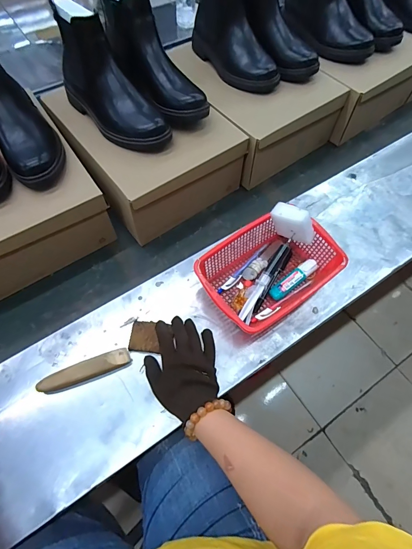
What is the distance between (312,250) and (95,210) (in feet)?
1.262

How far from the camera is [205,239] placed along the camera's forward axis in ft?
2.102

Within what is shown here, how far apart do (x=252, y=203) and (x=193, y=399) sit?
412 millimetres

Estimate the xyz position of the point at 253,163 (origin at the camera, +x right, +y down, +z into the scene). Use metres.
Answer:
(0.093, -0.217, 0.630)

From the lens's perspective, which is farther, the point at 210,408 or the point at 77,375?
the point at 77,375

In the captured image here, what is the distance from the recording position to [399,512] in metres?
1.046

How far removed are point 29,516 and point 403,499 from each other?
1180mm

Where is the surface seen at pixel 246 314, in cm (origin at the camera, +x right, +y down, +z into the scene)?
(6.5, 6.5, 52.1)

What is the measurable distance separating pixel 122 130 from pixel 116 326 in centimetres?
33.9

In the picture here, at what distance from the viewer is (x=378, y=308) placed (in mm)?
1371

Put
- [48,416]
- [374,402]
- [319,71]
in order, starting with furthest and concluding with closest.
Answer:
[374,402] > [319,71] > [48,416]

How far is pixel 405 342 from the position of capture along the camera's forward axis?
1.319 metres

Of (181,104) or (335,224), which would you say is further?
(335,224)

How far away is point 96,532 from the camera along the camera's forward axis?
477mm

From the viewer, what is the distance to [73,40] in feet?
1.681

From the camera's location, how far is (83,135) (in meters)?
0.601

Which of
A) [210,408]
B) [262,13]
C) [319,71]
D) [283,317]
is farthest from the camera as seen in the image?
[319,71]

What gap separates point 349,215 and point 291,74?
317 millimetres

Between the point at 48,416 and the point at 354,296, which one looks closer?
the point at 48,416

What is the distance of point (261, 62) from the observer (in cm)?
63.3

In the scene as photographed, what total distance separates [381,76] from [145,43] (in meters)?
0.490

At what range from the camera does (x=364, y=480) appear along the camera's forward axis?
1.093 m

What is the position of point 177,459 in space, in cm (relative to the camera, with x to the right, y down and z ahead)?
(-4.2, 27.2, 47.3)
